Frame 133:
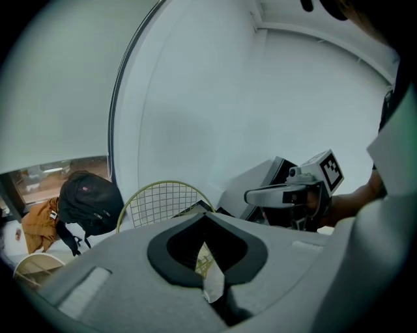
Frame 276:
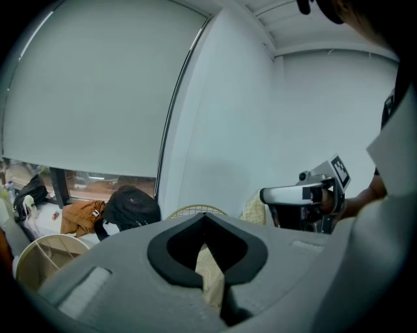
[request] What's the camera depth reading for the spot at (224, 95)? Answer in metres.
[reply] 0.633 meters
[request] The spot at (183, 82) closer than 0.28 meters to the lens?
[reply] no
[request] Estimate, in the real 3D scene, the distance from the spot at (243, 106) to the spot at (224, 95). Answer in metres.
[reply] 0.243 meters
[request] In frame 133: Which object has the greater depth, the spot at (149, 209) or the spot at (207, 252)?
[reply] the spot at (149, 209)
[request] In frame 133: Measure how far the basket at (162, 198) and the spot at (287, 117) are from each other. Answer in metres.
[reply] 1.369 meters
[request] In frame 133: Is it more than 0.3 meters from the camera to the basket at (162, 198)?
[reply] yes
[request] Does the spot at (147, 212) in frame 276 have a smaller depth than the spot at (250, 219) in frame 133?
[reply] yes
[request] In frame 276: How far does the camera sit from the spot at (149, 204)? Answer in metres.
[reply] 0.637 meters
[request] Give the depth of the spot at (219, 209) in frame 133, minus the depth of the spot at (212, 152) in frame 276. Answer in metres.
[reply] 0.613 meters
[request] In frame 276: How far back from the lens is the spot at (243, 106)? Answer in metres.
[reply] 0.770 meters
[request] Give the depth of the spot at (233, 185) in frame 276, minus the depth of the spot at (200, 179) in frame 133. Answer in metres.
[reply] -0.149 meters
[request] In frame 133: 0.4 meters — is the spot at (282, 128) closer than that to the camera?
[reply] no
